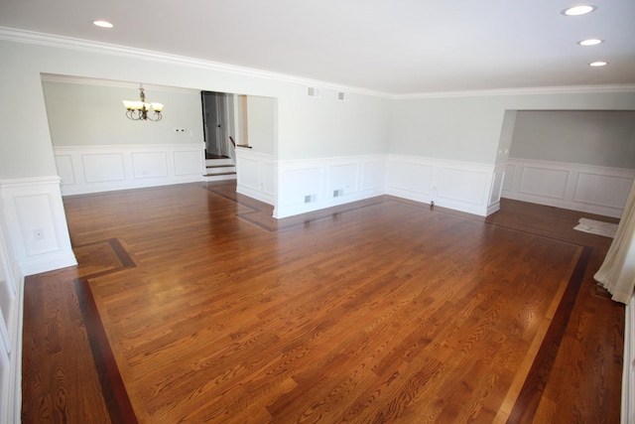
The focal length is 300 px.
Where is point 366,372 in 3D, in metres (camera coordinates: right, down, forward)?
(0.36, 1.16, 2.20)

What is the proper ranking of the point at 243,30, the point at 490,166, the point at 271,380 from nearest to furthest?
1. the point at 271,380
2. the point at 243,30
3. the point at 490,166

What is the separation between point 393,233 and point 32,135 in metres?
4.69

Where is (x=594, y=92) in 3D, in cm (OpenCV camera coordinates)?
(430, -185, 471)

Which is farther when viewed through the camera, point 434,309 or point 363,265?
point 363,265

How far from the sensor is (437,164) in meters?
6.65

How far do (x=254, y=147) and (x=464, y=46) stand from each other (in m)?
4.60

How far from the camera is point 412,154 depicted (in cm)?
707

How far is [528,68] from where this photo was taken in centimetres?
359

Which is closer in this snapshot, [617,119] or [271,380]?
[271,380]

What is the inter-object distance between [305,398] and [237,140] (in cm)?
629

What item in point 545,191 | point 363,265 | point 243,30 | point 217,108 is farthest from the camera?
point 217,108

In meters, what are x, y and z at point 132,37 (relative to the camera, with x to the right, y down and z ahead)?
(-1.78, -1.68, 2.93)

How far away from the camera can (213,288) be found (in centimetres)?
321

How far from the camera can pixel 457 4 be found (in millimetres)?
1874

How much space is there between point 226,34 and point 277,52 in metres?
0.72

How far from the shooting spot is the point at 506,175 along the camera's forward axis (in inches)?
297

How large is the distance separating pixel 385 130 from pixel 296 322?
562 centimetres

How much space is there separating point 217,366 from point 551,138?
8.06 metres

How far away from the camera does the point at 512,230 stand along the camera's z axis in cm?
526

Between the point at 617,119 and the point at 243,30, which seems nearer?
the point at 243,30

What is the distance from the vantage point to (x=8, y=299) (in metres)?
2.44

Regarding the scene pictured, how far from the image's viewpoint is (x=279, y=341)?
2.49 m
